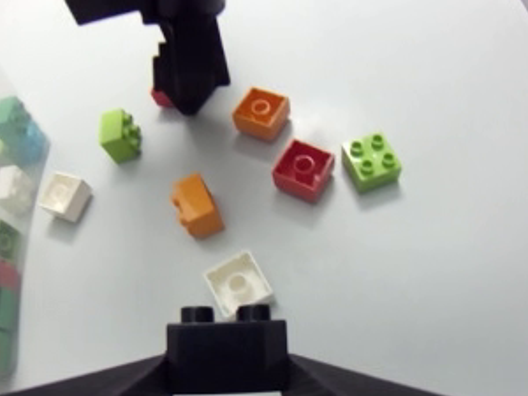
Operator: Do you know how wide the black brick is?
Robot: 1.9cm.
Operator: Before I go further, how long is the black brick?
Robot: 3.2cm.
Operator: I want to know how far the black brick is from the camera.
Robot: 10.3cm.
